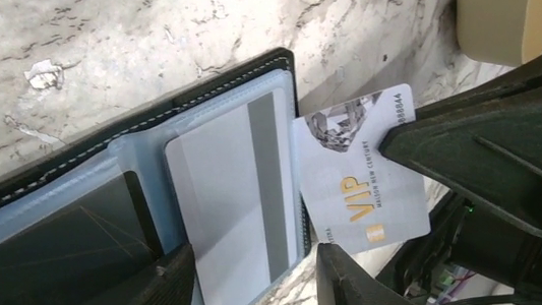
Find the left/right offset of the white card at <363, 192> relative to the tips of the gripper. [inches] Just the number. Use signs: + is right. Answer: 1.8
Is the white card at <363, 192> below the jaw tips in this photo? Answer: No
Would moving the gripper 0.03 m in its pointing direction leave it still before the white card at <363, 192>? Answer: Yes
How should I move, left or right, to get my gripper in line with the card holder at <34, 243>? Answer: left
